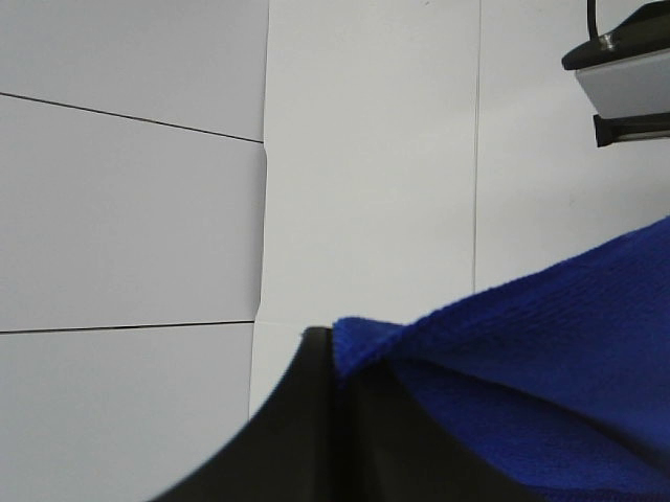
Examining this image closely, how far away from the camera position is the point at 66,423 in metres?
0.895

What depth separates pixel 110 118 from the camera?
992 mm

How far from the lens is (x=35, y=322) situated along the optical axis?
0.885 meters

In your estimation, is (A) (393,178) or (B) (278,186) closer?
(A) (393,178)

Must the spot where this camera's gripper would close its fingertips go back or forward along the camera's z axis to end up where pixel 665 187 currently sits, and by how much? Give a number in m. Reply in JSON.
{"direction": "forward", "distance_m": 0.365}

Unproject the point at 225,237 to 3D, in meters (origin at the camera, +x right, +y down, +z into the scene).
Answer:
(-0.229, 0.021, 1.100)

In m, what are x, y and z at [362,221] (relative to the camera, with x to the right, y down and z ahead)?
(0.049, -0.012, 0.847)

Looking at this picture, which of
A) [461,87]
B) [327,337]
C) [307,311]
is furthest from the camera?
[307,311]

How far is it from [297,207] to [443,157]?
0.380 metres

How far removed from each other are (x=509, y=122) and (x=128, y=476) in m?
0.878

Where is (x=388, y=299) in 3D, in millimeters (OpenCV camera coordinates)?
(84, 108, 780)

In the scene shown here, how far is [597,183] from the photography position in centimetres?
53.8

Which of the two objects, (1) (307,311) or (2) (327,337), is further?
(1) (307,311)

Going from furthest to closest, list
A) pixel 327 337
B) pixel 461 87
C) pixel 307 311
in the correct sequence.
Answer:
pixel 307 311 → pixel 461 87 → pixel 327 337

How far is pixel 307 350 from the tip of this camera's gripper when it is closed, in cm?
2.0

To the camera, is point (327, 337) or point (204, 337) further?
point (204, 337)

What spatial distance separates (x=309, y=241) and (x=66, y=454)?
55.4cm

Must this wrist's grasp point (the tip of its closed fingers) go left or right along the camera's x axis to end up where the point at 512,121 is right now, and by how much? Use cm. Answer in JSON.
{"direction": "right", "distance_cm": 21.7}

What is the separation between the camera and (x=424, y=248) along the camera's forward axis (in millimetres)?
730

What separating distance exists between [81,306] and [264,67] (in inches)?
25.04

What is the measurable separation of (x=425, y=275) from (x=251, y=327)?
1.673 ft

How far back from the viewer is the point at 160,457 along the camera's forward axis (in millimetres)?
975

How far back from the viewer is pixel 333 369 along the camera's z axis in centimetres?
9.9

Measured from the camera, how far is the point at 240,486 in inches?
2.41

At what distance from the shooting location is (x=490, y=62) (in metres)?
0.659

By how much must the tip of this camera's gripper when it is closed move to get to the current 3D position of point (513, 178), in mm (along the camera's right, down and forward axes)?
(215, -91, 498)

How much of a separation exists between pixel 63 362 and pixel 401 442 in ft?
3.198
